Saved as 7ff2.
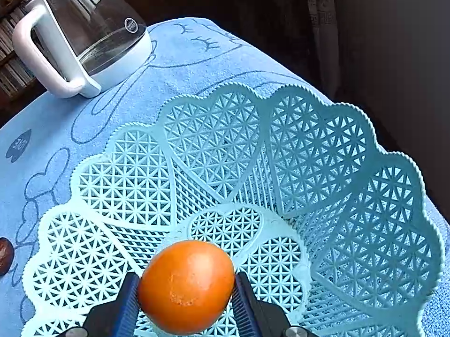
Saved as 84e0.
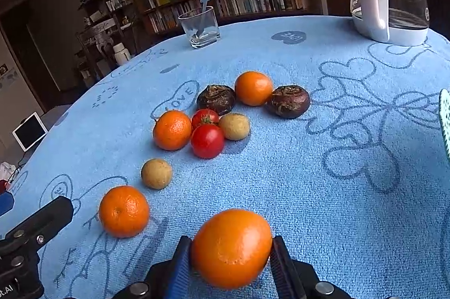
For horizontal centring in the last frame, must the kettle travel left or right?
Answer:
left
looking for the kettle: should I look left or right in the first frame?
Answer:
left
